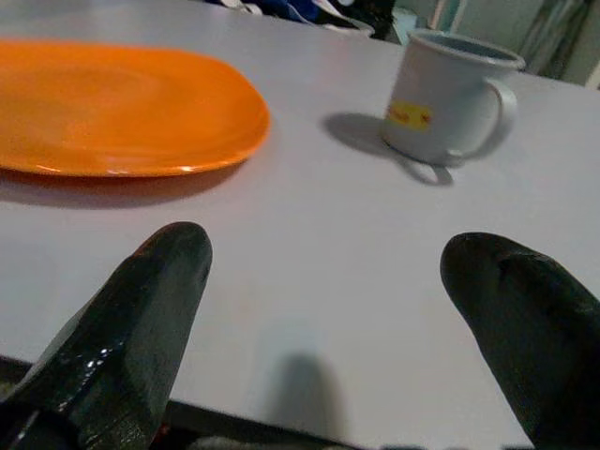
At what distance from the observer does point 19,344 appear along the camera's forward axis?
112 mm

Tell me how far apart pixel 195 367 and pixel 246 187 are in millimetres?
107

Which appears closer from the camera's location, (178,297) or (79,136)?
(178,297)

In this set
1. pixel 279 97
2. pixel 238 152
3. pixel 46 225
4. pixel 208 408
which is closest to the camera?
pixel 208 408

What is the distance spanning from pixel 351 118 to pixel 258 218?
0.562 ft

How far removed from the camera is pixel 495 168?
0.280 metres

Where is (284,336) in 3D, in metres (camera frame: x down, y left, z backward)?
(0.040, 0.006, -0.131)

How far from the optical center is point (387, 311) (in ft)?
0.485

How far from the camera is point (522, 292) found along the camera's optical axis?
0.071 meters

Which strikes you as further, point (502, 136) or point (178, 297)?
point (502, 136)

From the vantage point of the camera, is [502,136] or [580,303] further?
[502,136]

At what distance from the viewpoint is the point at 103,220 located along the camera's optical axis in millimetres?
162

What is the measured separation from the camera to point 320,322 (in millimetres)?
138

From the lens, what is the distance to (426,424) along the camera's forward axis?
11.4 centimetres

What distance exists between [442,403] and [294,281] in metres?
0.067

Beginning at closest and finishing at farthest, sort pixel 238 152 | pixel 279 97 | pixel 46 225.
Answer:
pixel 46 225 < pixel 238 152 < pixel 279 97

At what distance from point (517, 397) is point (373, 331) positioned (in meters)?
0.066

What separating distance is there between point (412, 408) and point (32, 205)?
169 millimetres

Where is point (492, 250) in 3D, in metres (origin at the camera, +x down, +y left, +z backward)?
(0.006, -0.042, -0.083)

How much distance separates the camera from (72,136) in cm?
21.1

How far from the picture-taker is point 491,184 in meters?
0.257

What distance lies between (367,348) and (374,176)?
13.2 centimetres

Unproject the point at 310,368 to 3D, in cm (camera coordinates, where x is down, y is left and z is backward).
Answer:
(4.8, -0.3, -12.3)
